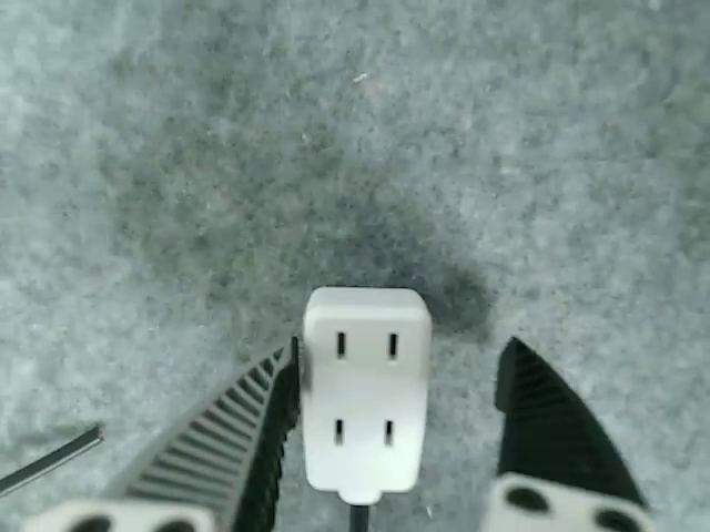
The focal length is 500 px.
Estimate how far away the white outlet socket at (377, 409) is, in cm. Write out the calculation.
Real span ≈ 3.0 cm
Endpoints: (300, 408), (426, 411)
Apparent span = sqrt((426 - 300)^2 + (411 - 408)^2) = 126 px
Distance = focal length * real span / apparent span = 500 * 3.0 / 126 = 11.9 cm
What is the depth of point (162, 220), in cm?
13.6
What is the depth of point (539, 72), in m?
0.12
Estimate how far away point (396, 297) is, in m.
0.12
